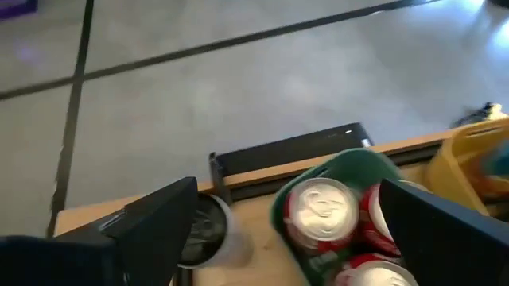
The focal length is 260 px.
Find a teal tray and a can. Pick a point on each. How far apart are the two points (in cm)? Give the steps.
Teal tray: pixel (359, 166), depth ~ 29.5 cm
Can: pixel (320, 213), depth ~ 21.7 cm
Difference in the image plane ~ 7.2 cm
Depth difference = 29.5 - 21.7 = 7.8 cm
Total distance = sqrt(difference in the image plane**2 + depth difference**2) = sqrt(7.2**2 + 7.8**2) = 10.6 cm
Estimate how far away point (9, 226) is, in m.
1.263
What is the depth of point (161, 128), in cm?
142.5
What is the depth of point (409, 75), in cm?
141.6
